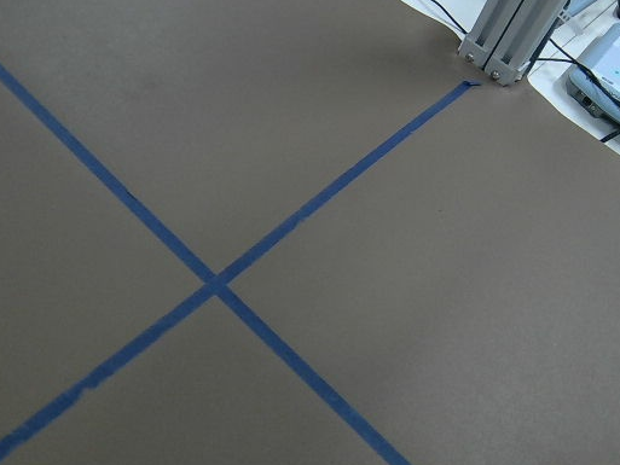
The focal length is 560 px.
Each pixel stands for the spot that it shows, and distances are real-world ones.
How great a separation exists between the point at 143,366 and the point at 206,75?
0.27 meters

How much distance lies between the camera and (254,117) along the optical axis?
1.570ft

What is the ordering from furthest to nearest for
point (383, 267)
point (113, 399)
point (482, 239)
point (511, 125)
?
1. point (511, 125)
2. point (482, 239)
3. point (383, 267)
4. point (113, 399)

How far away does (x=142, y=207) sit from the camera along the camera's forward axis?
406mm

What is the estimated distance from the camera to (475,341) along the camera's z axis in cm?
40.1

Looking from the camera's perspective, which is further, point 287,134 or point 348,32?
point 348,32

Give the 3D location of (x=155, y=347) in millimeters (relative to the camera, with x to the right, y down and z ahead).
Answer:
(-96, 71, 352)

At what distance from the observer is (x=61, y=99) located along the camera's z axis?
44.6 centimetres

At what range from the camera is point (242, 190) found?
0.43m

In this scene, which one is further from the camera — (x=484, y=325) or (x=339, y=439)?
(x=484, y=325)

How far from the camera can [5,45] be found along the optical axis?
0.47 meters

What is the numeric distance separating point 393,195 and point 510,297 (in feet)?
0.40

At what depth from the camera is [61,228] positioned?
0.38 m

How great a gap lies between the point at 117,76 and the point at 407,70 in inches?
10.89

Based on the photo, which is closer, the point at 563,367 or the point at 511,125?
the point at 563,367

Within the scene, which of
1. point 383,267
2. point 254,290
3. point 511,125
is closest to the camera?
point 254,290

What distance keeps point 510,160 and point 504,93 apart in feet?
0.30

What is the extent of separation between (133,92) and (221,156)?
0.317ft

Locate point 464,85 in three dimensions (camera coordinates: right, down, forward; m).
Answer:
(0.158, -0.150, 0.563)

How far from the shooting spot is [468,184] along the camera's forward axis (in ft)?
1.60

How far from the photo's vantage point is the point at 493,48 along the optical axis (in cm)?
55.3

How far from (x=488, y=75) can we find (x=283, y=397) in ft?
1.32

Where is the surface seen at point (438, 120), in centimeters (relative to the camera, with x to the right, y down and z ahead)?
(12.2, -10.7, 52.5)
